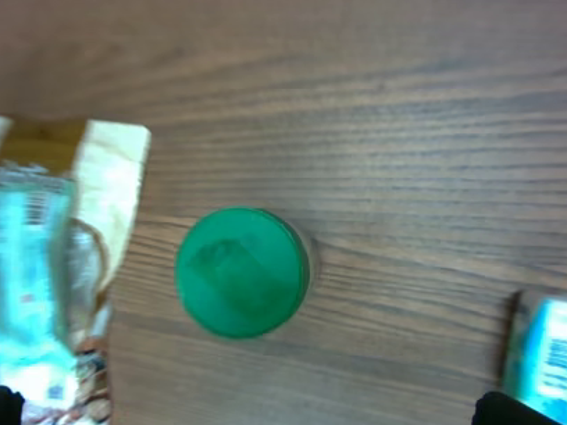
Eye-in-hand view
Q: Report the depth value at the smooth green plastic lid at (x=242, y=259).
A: approx. 0.221 m
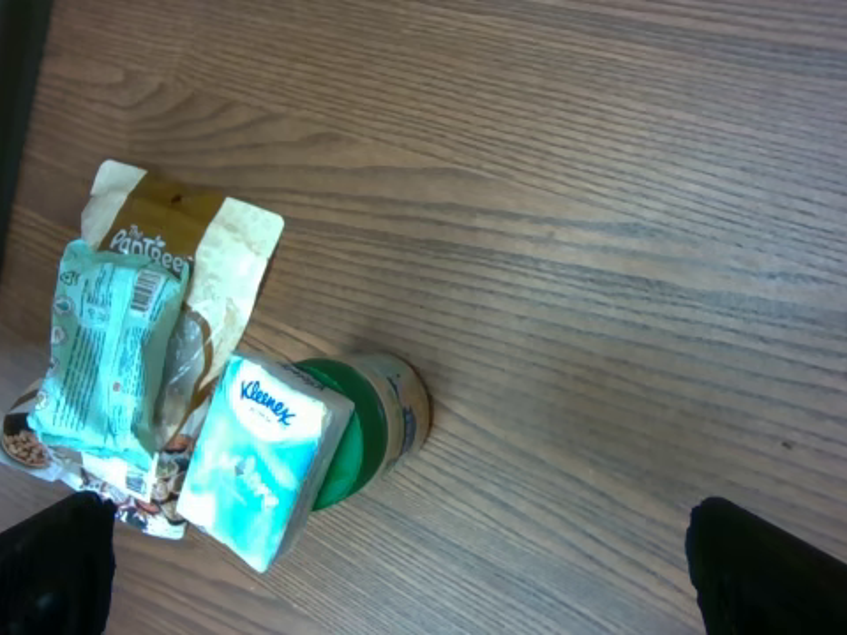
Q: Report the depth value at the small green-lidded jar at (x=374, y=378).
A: approx. 0.273 m
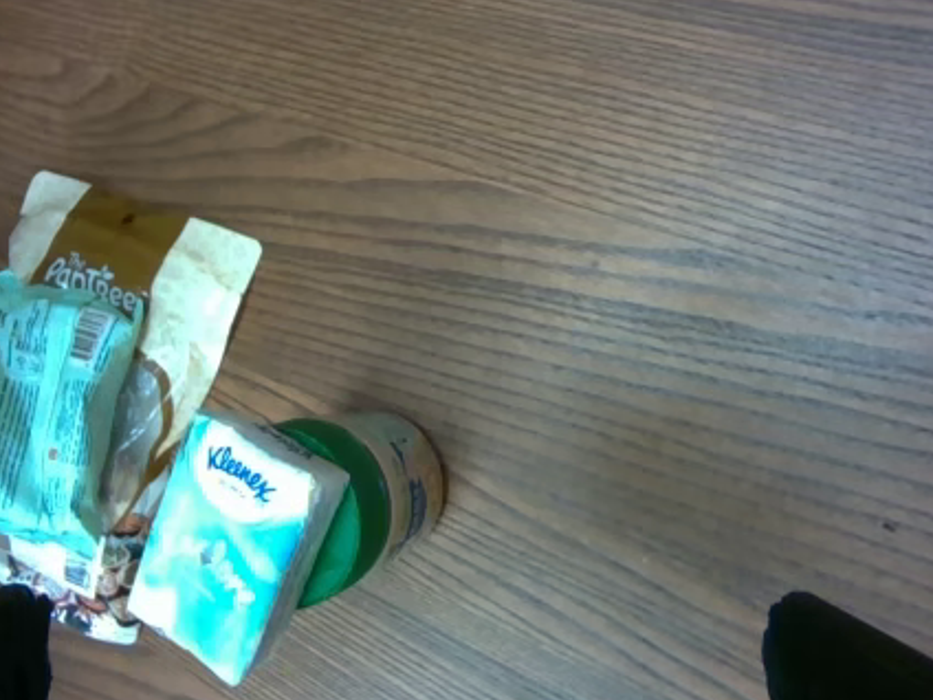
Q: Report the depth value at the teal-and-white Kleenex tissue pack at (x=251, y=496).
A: approx. 0.221 m
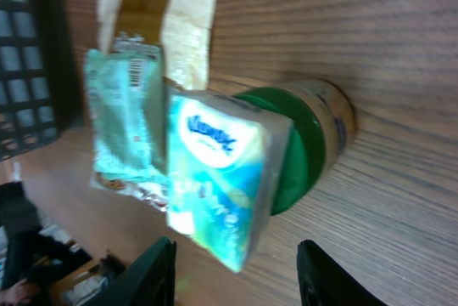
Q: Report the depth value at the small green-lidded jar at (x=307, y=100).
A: approx. 0.143 m
